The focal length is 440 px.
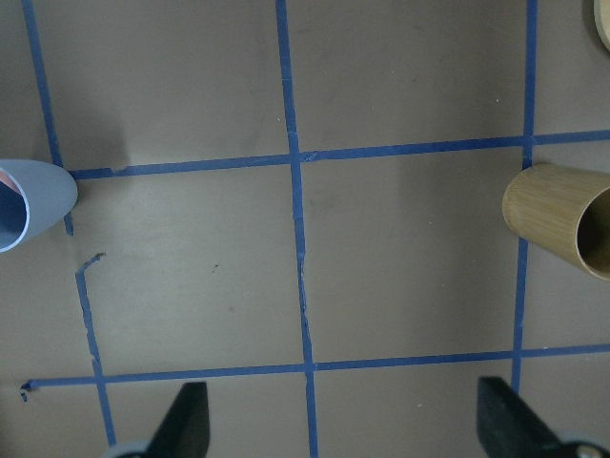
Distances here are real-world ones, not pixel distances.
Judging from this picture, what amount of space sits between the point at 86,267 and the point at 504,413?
46.6cm

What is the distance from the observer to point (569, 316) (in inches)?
19.43

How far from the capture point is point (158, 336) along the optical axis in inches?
19.80

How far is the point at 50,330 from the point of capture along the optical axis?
0.502 metres

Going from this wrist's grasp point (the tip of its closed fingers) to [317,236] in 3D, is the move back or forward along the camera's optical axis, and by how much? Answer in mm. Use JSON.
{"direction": "forward", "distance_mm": 314}

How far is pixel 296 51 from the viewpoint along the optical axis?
1.409ft

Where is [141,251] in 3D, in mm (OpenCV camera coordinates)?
(-179, 24, 479)

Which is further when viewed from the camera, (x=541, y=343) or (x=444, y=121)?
(x=541, y=343)

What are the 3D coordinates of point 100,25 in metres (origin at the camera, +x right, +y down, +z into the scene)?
(-0.199, -0.196, 0.425)

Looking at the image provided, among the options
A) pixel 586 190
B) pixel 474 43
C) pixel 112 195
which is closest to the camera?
pixel 586 190

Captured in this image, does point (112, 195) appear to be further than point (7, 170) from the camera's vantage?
Yes

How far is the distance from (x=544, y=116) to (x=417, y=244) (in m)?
0.179

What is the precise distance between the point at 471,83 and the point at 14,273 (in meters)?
0.522

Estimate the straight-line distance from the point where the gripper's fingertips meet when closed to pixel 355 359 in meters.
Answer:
0.363

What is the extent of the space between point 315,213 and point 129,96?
22.0 cm

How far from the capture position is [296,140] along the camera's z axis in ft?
1.476

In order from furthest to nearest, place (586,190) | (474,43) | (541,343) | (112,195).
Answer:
(541,343) → (112,195) → (474,43) → (586,190)

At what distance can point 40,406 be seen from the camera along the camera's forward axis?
0.526m

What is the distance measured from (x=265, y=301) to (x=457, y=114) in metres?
0.280

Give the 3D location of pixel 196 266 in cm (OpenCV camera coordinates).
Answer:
(-12.0, 4.1, 48.3)

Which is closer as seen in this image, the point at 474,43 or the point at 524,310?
the point at 474,43

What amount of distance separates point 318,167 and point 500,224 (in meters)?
0.203

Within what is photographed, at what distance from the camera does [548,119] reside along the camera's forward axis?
44.4cm

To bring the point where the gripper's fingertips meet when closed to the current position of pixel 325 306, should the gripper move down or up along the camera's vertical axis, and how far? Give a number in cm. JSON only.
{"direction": "down", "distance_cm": 2.9}

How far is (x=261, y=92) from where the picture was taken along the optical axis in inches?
17.27

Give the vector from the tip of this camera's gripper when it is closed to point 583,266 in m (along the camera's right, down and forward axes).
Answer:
(0.209, -0.028, 0.192)

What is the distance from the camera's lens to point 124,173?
0.459 metres
